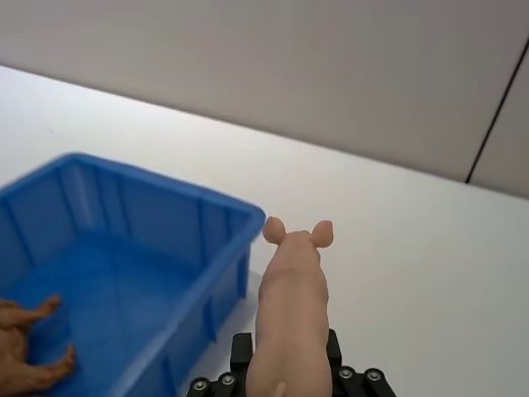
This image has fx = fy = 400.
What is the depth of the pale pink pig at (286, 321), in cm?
15.0
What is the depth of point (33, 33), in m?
0.606
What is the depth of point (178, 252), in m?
0.330
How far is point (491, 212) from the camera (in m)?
0.435
